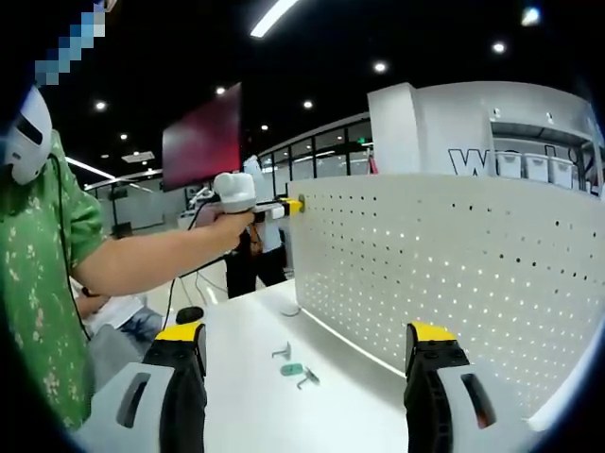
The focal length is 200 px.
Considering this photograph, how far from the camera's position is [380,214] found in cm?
29.9

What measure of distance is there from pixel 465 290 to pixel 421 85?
3.03m

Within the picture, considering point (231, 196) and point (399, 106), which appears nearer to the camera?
point (231, 196)

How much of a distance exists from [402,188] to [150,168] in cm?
678.6

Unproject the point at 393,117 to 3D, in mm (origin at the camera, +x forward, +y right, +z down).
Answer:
(2156, 1177, -1557)

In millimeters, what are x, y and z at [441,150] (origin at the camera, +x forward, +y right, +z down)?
(1963, 1747, -1069)

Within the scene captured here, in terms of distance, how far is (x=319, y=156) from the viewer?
4.49 m

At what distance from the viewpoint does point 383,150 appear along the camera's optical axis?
243.1cm

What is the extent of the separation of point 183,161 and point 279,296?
0.71m

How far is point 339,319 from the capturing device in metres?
0.43

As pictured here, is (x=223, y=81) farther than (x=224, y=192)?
Yes

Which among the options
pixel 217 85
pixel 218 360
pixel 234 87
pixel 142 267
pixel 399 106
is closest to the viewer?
pixel 142 267

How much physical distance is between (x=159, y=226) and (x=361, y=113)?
6.17 meters

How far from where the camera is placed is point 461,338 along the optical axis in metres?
0.20

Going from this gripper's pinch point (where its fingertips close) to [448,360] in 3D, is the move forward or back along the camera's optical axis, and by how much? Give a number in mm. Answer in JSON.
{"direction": "back", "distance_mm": 70}

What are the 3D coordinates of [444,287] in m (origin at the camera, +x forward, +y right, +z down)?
(0.222, 0.194, 0.075)

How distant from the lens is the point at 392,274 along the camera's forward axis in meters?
0.30

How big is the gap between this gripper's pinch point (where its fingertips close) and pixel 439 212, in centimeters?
20.3

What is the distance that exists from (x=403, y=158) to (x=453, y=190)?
2473 mm

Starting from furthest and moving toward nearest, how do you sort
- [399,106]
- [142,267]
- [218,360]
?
1. [399,106]
2. [218,360]
3. [142,267]

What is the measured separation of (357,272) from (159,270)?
34.8 cm

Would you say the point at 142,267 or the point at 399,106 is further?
the point at 399,106

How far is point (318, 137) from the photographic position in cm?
439.9

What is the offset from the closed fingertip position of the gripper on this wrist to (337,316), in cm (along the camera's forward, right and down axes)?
(30.7, 6.4, 13.9)

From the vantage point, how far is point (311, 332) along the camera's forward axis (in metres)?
0.47

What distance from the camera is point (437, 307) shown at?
0.766 feet

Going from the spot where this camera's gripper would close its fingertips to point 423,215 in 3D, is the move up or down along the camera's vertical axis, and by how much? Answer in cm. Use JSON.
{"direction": "up", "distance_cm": 8.0}
